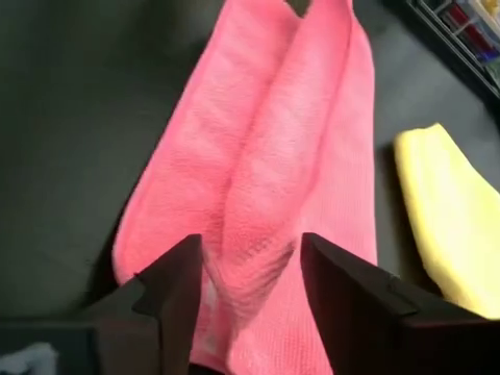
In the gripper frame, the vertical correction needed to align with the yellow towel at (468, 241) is 7.9 centimetres down.
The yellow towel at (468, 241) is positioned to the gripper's right.
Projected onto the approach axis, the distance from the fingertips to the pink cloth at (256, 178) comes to 4.8 centimetres.
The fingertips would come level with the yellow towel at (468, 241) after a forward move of 14.5 centimetres.
